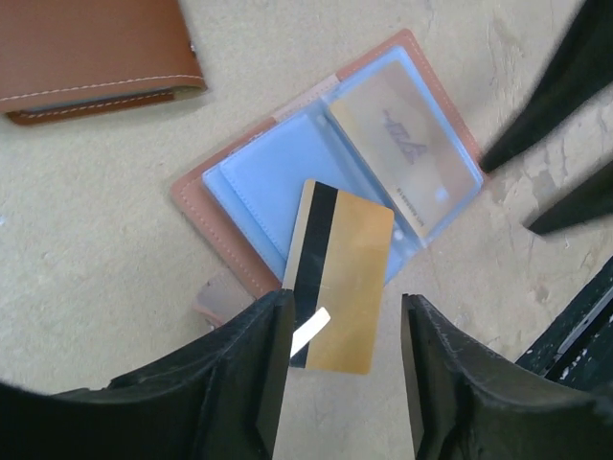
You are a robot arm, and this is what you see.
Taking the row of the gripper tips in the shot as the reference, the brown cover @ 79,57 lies above it.
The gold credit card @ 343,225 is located 6.1 cm from the end effector's fingertips.
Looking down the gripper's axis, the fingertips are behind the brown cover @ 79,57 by 6.5 cm.
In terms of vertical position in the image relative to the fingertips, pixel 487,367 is further down.
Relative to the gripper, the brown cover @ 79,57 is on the left.
